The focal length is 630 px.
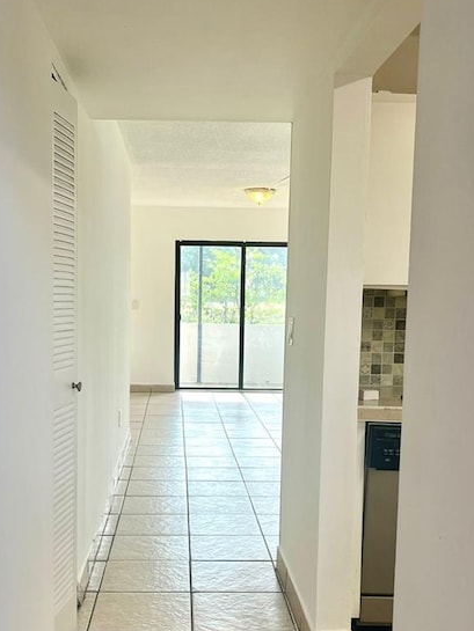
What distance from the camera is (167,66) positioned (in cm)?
230

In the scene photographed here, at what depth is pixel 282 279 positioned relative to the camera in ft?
28.7

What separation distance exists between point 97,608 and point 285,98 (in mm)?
2309

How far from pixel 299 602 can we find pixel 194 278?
20.7ft

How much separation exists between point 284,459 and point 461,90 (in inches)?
85.3

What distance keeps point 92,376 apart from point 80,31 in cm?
168

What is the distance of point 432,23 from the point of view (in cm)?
138

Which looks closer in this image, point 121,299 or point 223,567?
point 223,567

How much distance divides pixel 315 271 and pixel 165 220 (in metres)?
6.20

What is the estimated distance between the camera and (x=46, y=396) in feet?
6.42

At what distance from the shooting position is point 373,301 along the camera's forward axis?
2834mm

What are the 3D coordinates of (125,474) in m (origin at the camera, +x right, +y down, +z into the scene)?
(-0.83, 1.18, 4.60)

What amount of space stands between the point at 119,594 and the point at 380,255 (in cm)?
187

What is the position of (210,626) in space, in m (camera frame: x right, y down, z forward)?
(-0.11, 1.28, 2.51)

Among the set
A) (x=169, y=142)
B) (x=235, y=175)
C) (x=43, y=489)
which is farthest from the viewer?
(x=235, y=175)

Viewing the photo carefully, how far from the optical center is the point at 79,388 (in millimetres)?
2478

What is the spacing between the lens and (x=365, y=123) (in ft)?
7.43

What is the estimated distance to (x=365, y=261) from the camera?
2548mm

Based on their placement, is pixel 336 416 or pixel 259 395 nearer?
pixel 336 416

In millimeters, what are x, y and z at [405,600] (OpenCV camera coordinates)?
(384, 653, 1426)

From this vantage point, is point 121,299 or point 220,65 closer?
point 220,65

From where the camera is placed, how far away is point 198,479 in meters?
4.53

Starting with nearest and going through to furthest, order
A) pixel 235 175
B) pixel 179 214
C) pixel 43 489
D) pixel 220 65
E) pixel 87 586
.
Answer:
pixel 43 489 → pixel 220 65 → pixel 87 586 → pixel 235 175 → pixel 179 214
